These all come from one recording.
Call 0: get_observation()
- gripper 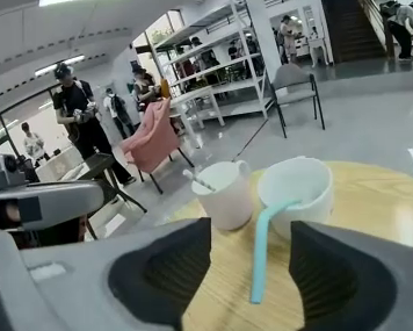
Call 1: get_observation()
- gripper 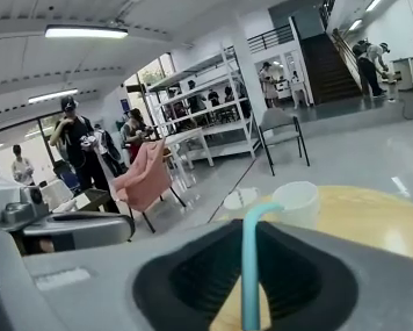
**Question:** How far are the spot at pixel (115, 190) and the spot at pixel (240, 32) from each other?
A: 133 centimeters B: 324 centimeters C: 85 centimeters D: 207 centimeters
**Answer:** B

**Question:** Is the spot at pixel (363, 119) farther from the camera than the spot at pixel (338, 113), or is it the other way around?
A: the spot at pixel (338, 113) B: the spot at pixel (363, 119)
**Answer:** A

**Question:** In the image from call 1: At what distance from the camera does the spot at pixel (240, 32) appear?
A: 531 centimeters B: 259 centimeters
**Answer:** B

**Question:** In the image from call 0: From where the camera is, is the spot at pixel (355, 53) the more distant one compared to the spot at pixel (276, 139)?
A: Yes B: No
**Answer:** A

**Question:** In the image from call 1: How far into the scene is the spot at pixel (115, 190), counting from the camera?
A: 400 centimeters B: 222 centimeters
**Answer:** B

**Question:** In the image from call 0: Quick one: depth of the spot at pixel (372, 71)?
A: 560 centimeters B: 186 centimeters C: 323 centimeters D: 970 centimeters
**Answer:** B

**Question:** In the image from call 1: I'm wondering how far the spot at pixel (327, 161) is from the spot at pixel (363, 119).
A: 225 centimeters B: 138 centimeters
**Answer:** B

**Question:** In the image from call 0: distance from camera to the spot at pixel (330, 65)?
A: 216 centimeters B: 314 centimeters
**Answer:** B

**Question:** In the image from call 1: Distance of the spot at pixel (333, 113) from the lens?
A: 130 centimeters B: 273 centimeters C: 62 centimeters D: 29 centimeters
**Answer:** B

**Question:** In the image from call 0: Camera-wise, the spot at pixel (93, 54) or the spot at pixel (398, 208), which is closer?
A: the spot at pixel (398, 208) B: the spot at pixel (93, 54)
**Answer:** A

